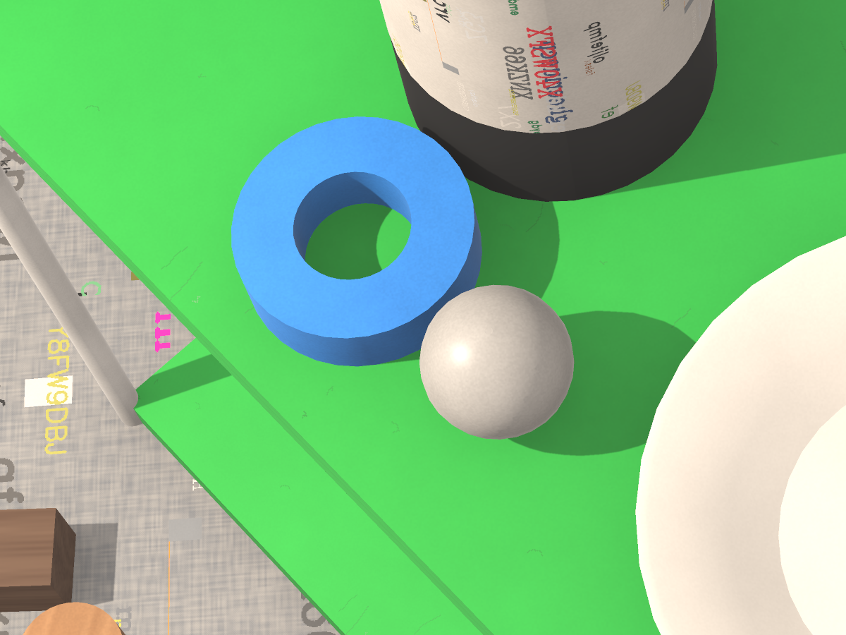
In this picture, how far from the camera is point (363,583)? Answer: 99.6 centimetres
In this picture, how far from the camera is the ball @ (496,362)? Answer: 64.4 centimetres
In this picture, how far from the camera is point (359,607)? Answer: 99.2 centimetres
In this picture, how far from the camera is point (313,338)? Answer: 67.7 centimetres
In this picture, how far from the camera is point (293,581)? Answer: 100.5 centimetres
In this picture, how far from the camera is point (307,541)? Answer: 100.6 centimetres
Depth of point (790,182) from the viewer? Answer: 69.6 centimetres
